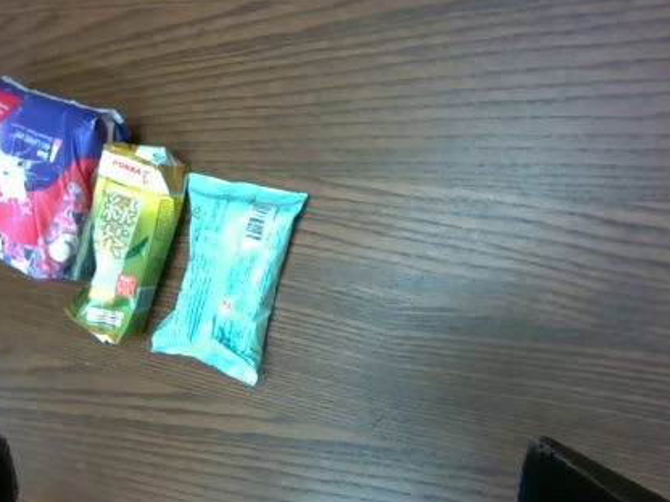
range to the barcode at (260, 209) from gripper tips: 26 cm
